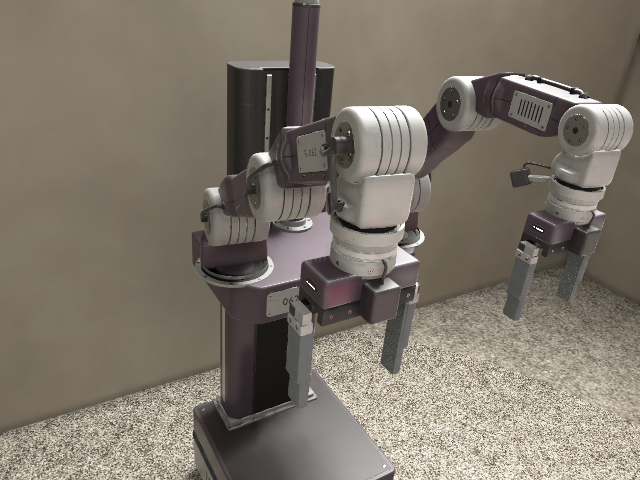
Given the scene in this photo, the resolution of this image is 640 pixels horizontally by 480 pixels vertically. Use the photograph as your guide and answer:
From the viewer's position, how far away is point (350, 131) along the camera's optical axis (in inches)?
17.34

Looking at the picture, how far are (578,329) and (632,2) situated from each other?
1445 millimetres

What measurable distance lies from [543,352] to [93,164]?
6.127ft

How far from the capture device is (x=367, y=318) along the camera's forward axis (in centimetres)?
50.0

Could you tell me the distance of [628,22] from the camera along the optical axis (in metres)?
2.356

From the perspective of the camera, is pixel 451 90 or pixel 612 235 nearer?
pixel 451 90

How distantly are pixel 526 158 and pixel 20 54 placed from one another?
1992mm

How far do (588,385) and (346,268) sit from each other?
195.8cm

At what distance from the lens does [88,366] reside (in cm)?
170.9

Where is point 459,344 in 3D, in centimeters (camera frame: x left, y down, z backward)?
(-58.5, 43.8, -224.5)

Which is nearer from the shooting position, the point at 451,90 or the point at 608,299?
the point at 451,90

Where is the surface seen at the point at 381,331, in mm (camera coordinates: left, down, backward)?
(-262, 390, -2282)

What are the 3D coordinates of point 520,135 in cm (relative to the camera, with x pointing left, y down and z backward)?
(-86.5, -45.1, -231.0)

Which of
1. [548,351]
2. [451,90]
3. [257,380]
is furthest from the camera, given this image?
[548,351]

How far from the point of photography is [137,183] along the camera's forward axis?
1534 millimetres

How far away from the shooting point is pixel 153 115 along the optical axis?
1475mm

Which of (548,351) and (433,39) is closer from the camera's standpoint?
(433,39)

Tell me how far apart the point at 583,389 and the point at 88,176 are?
1899 mm

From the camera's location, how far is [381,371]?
2052 mm

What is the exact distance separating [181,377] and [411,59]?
1382mm

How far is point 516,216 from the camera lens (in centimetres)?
255.2

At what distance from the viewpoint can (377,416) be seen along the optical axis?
1842 millimetres

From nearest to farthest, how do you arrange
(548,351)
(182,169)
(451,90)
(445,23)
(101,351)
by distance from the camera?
(451,90)
(182,169)
(101,351)
(445,23)
(548,351)
